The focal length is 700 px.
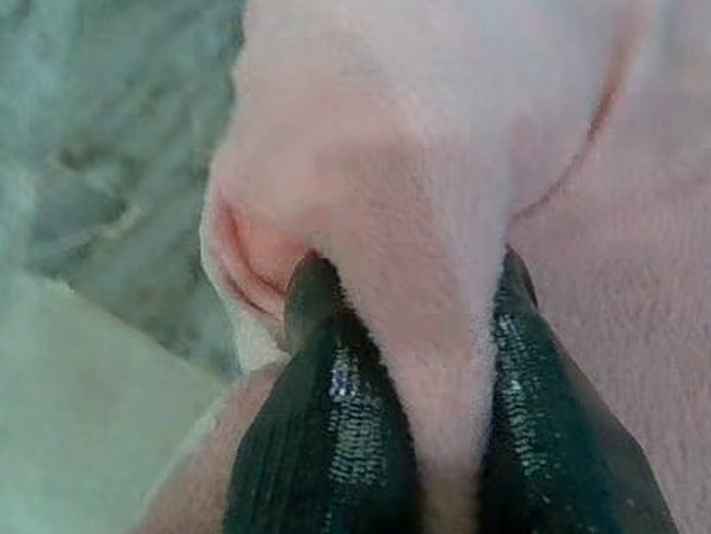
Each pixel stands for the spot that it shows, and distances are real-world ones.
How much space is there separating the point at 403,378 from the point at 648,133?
0.076 meters

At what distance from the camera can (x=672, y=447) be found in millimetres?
83

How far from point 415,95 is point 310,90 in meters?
0.016

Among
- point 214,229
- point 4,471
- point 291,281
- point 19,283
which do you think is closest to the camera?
point 291,281

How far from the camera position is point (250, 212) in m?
0.099

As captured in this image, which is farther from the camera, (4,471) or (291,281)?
(4,471)

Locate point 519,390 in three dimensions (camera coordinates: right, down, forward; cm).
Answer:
(1.5, 1.1, 6.3)

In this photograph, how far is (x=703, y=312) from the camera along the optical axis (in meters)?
0.096

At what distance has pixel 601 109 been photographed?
0.116 meters

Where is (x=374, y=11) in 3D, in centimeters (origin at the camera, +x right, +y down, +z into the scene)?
(0.3, -3.4, 9.2)

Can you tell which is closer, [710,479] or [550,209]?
[710,479]

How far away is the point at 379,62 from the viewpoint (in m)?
0.083

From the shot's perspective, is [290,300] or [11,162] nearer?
[290,300]

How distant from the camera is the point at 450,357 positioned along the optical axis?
64mm

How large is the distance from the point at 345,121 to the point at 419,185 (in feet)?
0.049

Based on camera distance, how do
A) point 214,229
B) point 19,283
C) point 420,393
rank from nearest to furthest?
point 420,393
point 214,229
point 19,283

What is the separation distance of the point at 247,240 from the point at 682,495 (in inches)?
2.55

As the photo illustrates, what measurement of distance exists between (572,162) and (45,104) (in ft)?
2.259

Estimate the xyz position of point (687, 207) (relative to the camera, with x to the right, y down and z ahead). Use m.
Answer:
(0.052, -0.009, 0.108)

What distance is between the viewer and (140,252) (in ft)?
1.873

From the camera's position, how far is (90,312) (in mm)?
530

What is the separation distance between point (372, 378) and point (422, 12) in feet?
0.175

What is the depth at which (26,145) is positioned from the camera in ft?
2.117
